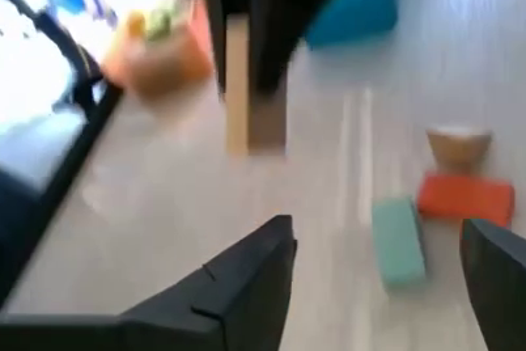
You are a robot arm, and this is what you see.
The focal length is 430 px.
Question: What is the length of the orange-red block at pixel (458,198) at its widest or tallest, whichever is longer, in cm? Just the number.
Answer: 6.2

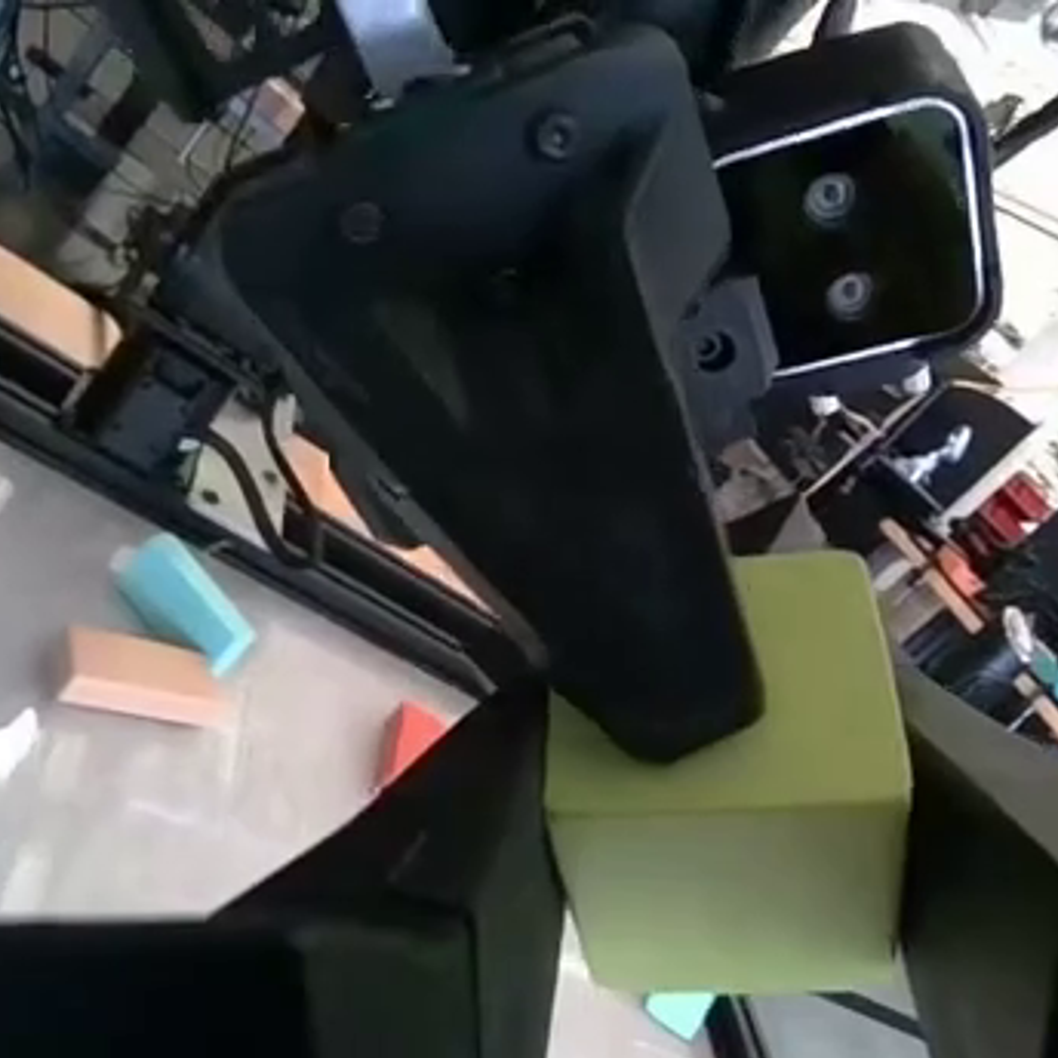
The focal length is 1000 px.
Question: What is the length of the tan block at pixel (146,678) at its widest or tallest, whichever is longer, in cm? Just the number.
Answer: 6.1

